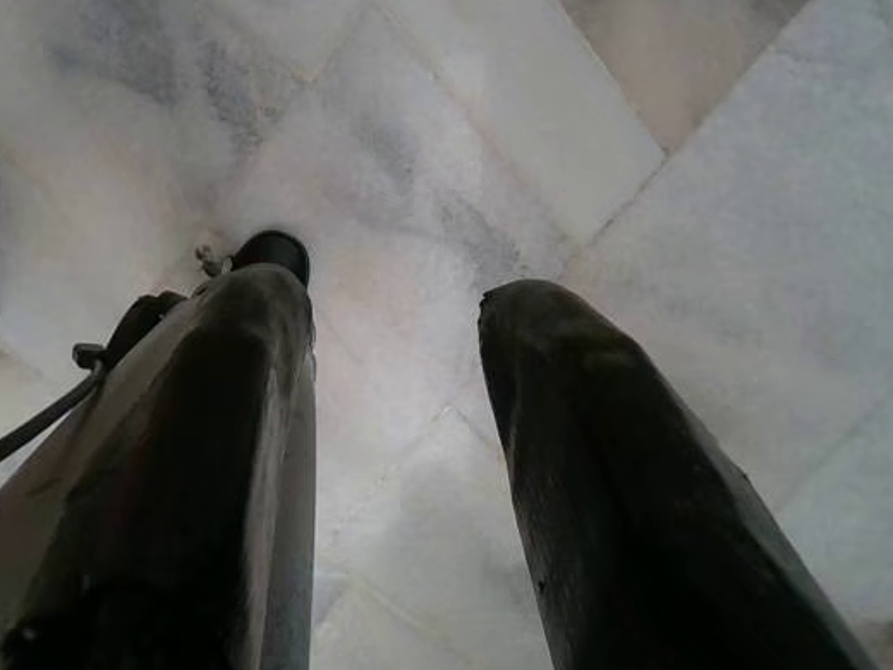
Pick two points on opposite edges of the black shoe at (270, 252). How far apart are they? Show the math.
True span: about 6.1 cm
Edge pixels: (242, 246), (307, 262)
Span in pixels = sqrt((307 - 242)^2 + (262 - 246)^2) = 67 px
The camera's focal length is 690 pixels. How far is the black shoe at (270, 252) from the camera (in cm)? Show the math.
Depth = focal length * true span / span in pixels = 690 * 6.1 / 67 = 62.8 cm
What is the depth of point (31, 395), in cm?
65.4
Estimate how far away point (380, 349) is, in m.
0.662
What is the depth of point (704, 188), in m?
0.655
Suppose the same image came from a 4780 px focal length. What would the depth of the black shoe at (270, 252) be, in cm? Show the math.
Depth = focal length * true span / span in pixels = 4780 * 6.1 / 67 = 435.2 cm
